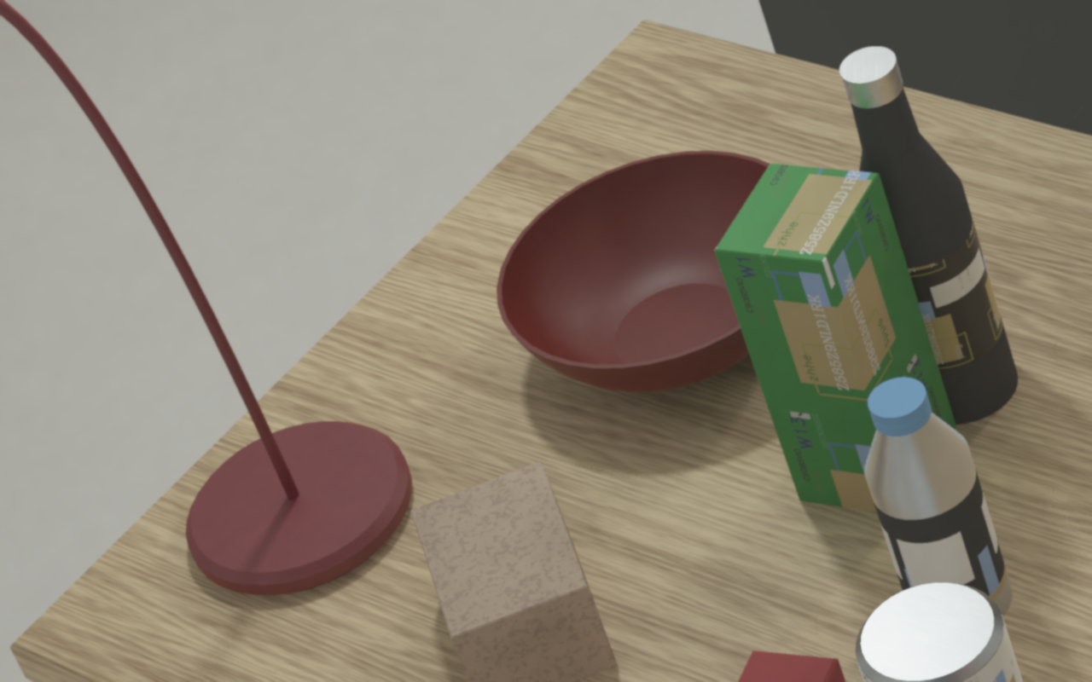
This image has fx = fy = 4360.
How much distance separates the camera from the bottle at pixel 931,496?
2.21 m
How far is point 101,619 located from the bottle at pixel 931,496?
0.53 m
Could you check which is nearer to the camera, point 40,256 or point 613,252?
point 613,252
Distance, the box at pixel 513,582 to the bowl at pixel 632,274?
0.31 m
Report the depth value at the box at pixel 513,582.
2.31 m
